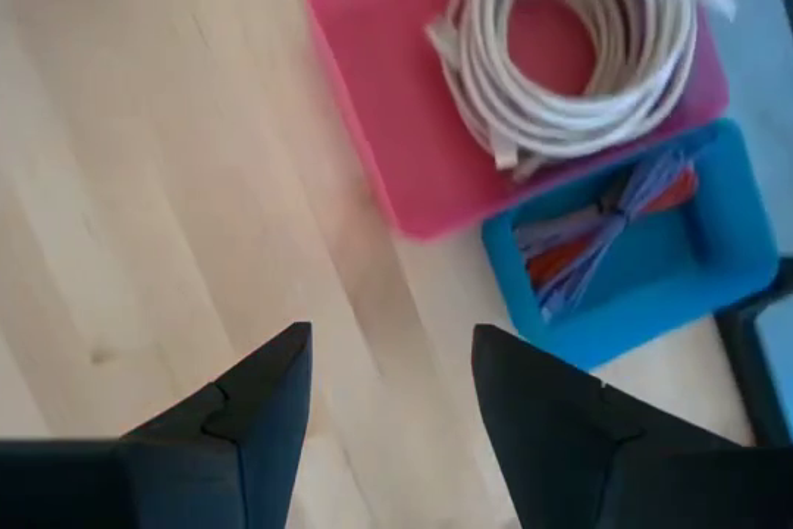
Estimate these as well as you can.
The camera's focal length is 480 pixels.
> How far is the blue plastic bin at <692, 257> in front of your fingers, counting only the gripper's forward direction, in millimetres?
278 millimetres from the fingertips.
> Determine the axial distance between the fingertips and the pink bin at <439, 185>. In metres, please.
0.271 metres more.
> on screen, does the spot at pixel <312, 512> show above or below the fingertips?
The spot at pixel <312, 512> appears below the fingertips in the camera image.
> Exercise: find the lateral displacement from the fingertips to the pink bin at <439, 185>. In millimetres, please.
Probably 58 millimetres right.
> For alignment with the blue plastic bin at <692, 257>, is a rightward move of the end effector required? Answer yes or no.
Yes.
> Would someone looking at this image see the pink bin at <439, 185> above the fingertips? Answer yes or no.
Yes.
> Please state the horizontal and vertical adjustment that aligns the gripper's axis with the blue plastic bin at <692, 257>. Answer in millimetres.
Go 276 millimetres right and 81 millimetres down.
